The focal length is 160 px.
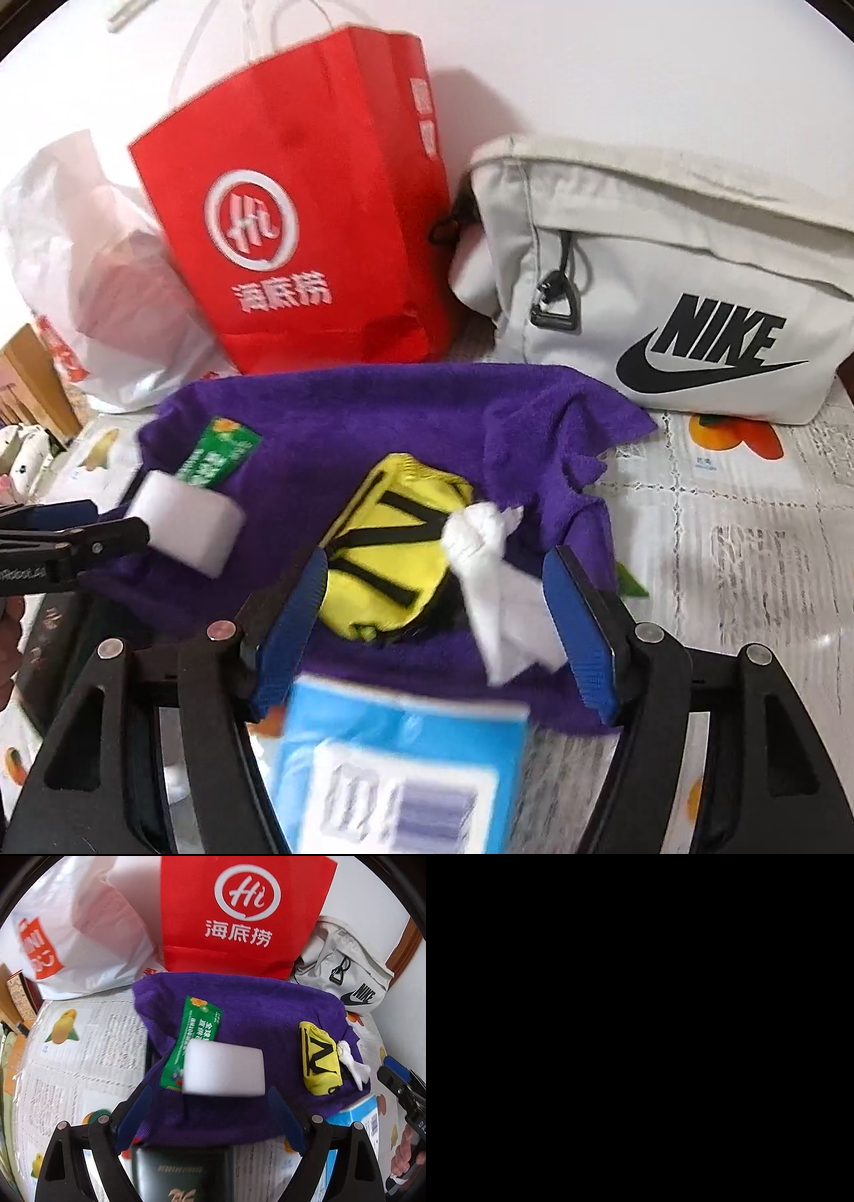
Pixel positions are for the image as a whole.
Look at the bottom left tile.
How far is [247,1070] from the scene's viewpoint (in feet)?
0.51

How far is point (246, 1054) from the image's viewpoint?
16.3cm

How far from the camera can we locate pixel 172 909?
6.44 inches

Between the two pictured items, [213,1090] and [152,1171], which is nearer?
[152,1171]

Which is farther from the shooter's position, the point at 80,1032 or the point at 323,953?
the point at 323,953

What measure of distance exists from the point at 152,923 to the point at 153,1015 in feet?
0.54

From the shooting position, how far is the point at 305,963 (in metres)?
0.25

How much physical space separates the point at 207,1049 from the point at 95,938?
0.18 m

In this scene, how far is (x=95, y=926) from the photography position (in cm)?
11.6

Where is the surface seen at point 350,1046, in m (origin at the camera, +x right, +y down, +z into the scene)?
(0.247, 0.009, 0.210)

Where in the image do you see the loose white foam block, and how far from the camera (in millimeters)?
[224,1067], 149 millimeters

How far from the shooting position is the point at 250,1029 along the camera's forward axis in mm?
222

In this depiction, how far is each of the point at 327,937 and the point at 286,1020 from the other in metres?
0.18

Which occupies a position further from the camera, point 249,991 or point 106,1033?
point 249,991

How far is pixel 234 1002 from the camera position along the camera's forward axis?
0.779 feet

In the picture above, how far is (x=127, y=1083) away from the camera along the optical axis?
0.546 feet

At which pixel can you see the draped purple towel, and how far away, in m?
(239,1015), 0.230 m

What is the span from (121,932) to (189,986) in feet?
0.41

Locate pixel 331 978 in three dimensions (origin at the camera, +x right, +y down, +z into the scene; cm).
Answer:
(23.5, -12.1, 23.5)
